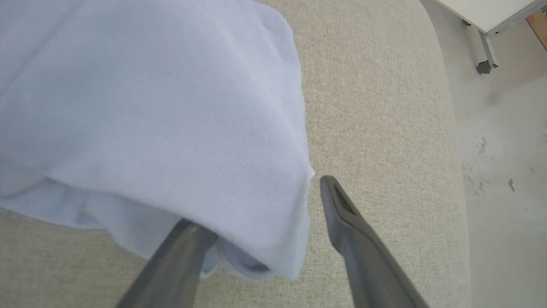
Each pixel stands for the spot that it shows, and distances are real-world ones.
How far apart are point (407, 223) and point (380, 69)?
14.1cm

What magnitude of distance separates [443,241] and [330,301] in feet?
0.415

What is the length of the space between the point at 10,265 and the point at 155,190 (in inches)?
2.92

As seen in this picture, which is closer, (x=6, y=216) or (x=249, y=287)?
(x=6, y=216)

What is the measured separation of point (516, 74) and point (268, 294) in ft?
6.143

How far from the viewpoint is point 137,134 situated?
8.7cm

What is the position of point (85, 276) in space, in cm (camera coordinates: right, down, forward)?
(-8.2, 5.4, 9.6)

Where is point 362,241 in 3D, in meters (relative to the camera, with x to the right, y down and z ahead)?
(0.028, 0.027, 0.073)

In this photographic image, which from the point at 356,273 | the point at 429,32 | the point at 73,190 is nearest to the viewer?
the point at 356,273

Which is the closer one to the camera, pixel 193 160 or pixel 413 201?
pixel 193 160

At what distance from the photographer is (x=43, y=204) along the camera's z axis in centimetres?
9.5

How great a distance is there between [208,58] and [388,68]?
0.202m

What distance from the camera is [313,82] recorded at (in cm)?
18.1

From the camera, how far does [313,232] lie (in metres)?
0.152

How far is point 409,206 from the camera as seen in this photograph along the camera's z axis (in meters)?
0.197

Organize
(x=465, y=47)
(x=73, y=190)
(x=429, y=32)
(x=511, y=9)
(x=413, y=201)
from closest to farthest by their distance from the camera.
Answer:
1. (x=73, y=190)
2. (x=413, y=201)
3. (x=429, y=32)
4. (x=511, y=9)
5. (x=465, y=47)

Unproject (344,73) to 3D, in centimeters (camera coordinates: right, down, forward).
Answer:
(6.0, -6.8, 20.1)

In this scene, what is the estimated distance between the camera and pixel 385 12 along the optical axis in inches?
10.39

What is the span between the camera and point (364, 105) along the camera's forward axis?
0.667ft

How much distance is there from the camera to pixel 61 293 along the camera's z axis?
0.298ft

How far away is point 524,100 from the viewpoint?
1.249 meters

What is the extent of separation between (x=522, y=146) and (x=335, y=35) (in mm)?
1405

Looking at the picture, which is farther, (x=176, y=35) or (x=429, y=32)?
(x=429, y=32)
